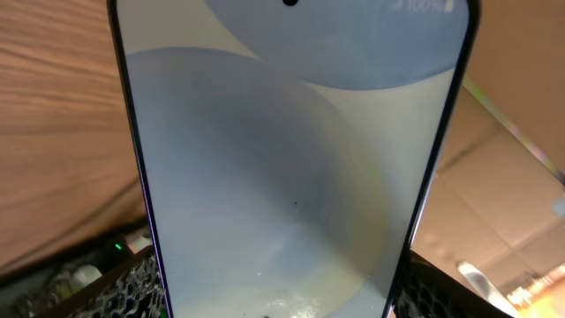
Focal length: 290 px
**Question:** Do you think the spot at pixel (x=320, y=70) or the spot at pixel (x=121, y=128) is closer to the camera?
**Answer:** Comparing the spot at pixel (x=320, y=70) and the spot at pixel (x=121, y=128), the smaller distance from the camera belongs to the spot at pixel (x=320, y=70).

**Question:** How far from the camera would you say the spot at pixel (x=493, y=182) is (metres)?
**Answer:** The distance between the camera and the spot at pixel (x=493, y=182) comes out to 0.814 metres.

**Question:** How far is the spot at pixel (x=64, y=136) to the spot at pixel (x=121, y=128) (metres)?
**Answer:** In the real scene, the spot at pixel (x=64, y=136) and the spot at pixel (x=121, y=128) are separated by 0.061 metres, point to point.

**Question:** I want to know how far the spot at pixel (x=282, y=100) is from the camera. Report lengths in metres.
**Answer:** The spot at pixel (x=282, y=100) appears at a camera distance of 0.064 metres.

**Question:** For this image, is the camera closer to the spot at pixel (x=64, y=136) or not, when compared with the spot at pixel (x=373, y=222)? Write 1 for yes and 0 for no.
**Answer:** 0

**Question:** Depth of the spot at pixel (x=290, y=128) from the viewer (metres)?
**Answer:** The distance from the camera to the spot at pixel (x=290, y=128) is 0.066 metres.

